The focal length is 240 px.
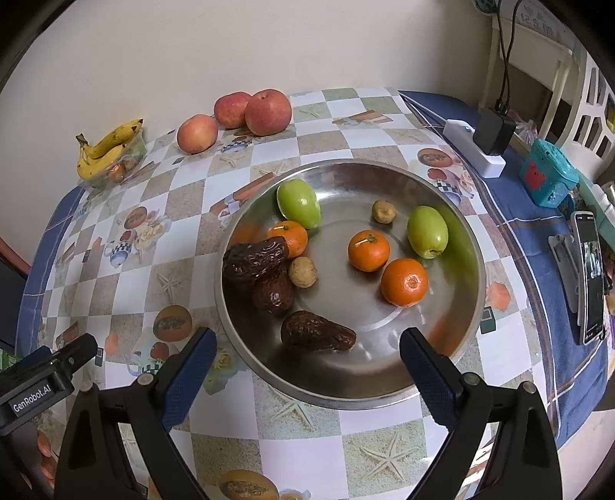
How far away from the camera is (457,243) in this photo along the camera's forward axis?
0.187 m

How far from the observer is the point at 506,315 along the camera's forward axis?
163 mm

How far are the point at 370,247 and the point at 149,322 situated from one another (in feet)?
0.772

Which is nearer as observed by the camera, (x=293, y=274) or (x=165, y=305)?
(x=293, y=274)

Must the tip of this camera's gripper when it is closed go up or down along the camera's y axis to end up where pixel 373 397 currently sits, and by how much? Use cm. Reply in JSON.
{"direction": "down", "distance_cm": 5.0}

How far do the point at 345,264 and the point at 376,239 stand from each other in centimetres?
4.1

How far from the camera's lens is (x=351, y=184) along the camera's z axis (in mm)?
243

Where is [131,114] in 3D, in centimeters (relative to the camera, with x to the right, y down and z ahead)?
(-40.4, -34.7, 34.8)

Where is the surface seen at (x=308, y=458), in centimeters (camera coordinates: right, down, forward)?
(0.2, 15.1, 13.8)

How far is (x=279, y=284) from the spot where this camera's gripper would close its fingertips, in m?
0.062

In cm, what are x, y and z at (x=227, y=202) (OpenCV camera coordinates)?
(-9.5, -7.5, 26.8)

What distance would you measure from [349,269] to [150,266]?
0.762ft

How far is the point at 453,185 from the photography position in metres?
0.238

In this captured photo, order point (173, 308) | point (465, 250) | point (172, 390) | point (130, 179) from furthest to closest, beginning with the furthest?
point (130, 179) > point (173, 308) > point (465, 250) > point (172, 390)

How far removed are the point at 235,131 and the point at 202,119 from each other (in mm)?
72

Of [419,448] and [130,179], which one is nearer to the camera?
[419,448]

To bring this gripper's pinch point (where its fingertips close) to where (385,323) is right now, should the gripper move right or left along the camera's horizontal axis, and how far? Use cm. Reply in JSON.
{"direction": "right", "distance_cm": 6.5}

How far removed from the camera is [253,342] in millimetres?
167

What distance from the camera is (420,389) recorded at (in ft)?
0.268

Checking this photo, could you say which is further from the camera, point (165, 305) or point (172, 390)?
point (165, 305)

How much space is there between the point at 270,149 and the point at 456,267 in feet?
0.906

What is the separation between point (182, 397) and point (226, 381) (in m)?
0.118

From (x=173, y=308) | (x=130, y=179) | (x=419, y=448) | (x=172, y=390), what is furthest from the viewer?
(x=130, y=179)

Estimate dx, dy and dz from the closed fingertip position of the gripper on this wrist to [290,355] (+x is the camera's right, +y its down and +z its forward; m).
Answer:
(-0.013, 0.035, 0.045)

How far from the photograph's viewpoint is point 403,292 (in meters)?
0.166

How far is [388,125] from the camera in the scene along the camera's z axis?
314mm

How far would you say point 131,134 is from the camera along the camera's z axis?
328 millimetres
